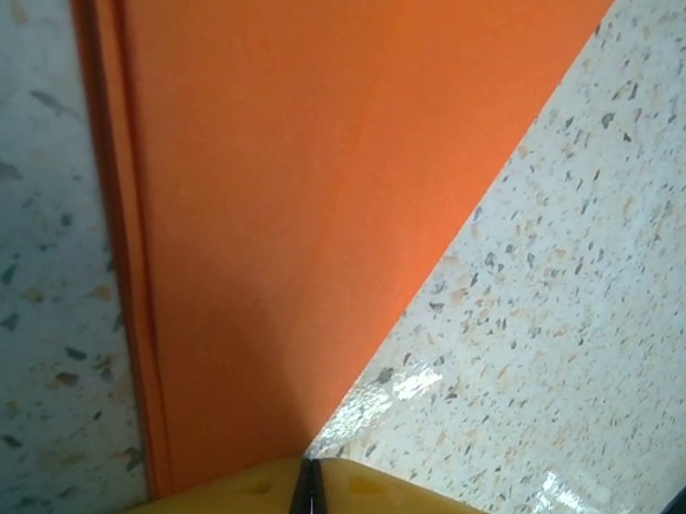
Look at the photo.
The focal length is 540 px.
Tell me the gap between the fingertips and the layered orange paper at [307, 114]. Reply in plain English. Measured from the fingertips, the layered orange paper at [307, 114] is 0.061 meters away.
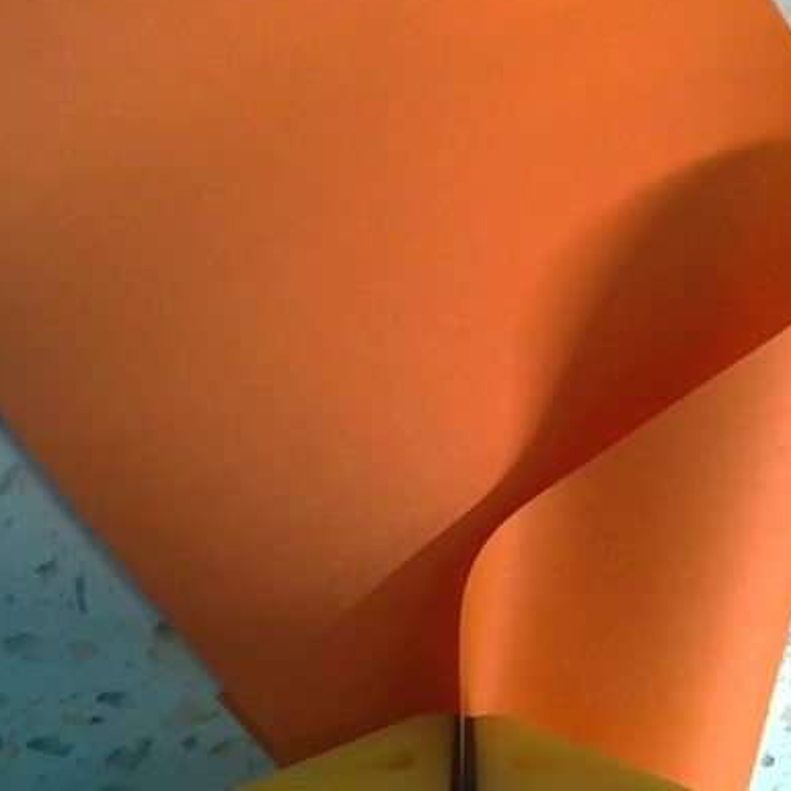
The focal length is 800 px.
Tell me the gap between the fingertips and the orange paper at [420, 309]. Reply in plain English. Measured from the fingertips, the orange paper at [420, 309] is 0.051 meters away.
